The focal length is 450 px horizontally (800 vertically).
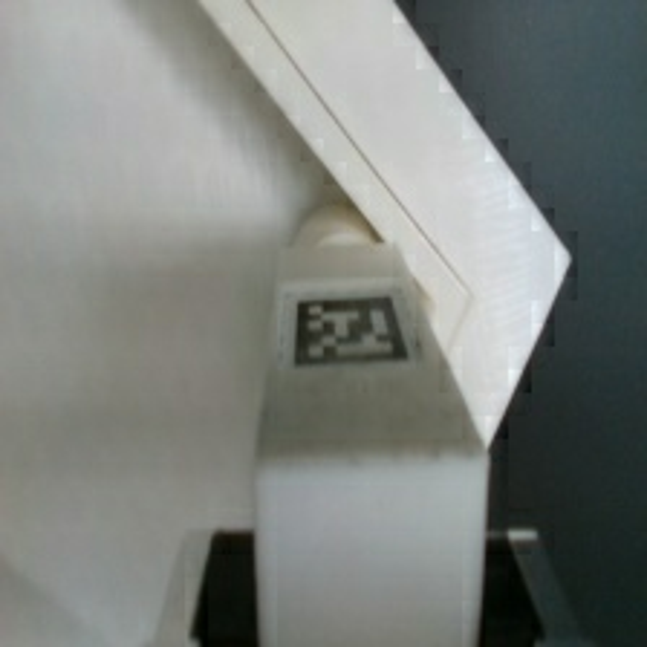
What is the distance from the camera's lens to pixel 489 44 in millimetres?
140

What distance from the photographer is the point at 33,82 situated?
0.128m

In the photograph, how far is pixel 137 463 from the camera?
15.1 cm

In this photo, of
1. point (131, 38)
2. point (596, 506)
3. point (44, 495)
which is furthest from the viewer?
point (596, 506)

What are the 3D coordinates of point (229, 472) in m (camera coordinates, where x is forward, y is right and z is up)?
(0.154, -0.033, -0.029)

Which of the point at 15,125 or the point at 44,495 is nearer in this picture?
the point at 15,125

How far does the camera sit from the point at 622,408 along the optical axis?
16.8 cm

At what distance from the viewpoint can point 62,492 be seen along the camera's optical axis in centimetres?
15.1

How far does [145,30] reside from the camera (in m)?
0.128

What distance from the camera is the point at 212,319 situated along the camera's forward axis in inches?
5.70

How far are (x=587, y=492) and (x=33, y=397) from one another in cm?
19.4

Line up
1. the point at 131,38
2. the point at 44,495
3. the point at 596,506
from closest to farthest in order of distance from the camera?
the point at 131,38 < the point at 44,495 < the point at 596,506

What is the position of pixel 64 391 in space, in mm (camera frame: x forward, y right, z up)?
(145, -83, -13)

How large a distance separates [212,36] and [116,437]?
3.08 inches

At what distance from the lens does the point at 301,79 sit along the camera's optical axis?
112 mm

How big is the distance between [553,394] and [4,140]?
182 mm

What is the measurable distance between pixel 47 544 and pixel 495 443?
0.156 meters

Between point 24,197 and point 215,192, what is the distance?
55mm

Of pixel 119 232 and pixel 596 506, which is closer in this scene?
pixel 119 232

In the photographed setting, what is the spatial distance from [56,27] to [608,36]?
16.4 centimetres

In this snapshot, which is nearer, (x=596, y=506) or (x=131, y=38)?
(x=131, y=38)

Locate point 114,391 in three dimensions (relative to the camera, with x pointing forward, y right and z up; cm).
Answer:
(14.6, -6.8, -1.3)

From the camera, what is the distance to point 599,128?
0.148 meters
